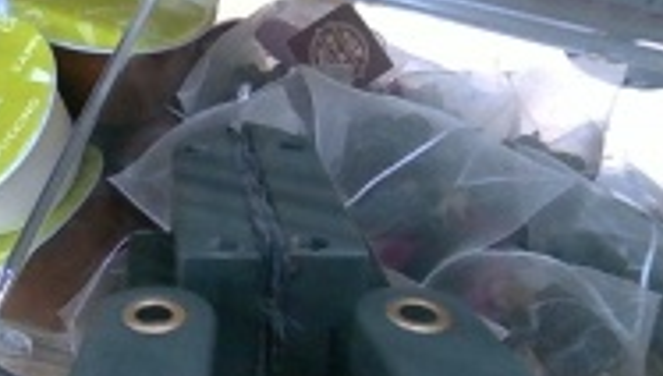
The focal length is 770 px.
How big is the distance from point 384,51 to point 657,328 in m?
0.084

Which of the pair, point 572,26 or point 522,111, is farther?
point 522,111

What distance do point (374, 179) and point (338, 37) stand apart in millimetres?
41

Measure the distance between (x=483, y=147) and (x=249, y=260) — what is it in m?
0.099

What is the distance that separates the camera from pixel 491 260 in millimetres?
164

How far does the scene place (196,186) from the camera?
9.6 centimetres

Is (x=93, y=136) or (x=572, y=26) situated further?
(x=93, y=136)

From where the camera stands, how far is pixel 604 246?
6.48 inches

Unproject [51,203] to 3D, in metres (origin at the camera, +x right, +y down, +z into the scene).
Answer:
(-0.058, 0.004, 0.153)

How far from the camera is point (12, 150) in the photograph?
0.148 m

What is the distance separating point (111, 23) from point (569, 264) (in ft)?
0.365

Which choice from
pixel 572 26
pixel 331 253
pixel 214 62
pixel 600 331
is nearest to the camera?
pixel 331 253

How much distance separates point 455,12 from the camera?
0.410 ft

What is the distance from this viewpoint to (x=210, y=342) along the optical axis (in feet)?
0.221

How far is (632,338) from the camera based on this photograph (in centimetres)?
15.1

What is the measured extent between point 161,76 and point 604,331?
105mm

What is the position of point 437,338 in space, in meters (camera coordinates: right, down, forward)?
(0.009, 0.013, 0.072)

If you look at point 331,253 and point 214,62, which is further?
point 214,62

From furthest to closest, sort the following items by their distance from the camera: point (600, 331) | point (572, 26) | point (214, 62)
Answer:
point (214, 62) → point (600, 331) → point (572, 26)

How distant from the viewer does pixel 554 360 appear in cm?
15.2

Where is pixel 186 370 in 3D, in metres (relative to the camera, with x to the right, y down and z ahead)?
(-0.012, 0.015, 0.064)

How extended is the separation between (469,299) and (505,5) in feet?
0.208

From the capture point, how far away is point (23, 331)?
154 millimetres
